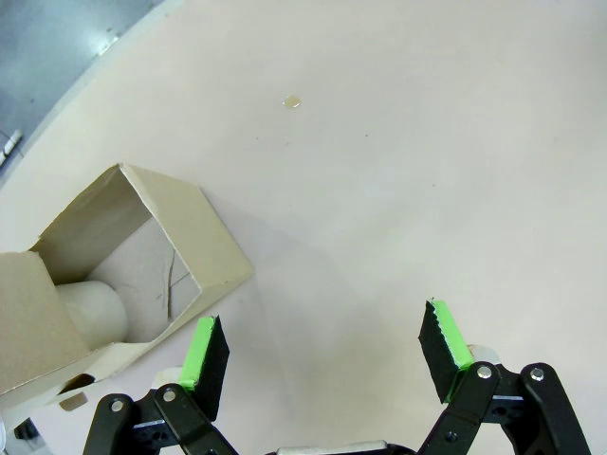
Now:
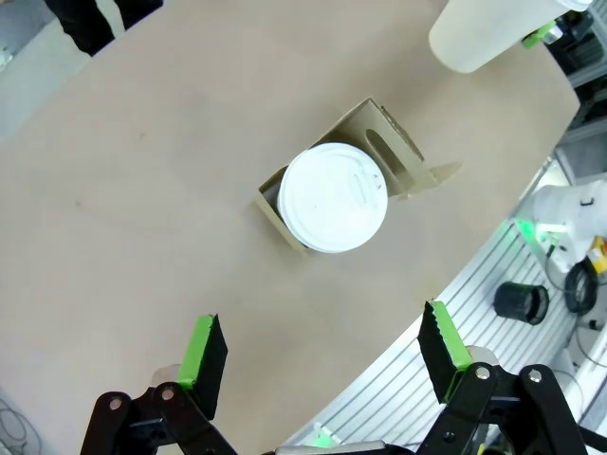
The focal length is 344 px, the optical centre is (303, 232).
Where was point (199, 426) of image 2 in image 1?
on the gripper
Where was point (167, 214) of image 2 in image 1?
[326, 243]
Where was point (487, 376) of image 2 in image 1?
on the gripper
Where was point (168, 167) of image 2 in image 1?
[333, 157]
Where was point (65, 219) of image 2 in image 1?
[141, 228]
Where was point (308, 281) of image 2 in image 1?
hidden
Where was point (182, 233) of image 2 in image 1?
[351, 281]
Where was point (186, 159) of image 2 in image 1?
[368, 147]
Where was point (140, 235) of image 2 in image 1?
[271, 275]
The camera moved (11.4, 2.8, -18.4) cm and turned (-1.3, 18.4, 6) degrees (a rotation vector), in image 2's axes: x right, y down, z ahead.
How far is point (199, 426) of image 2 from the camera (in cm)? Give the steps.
Match in image 1: it moves with the camera, so can't triangulate
Depth: about 7.9 cm
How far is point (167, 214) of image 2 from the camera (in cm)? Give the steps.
Match in image 1: (326, 243)
Lens distortion: too large to triangulate
Depth: about 41.6 cm
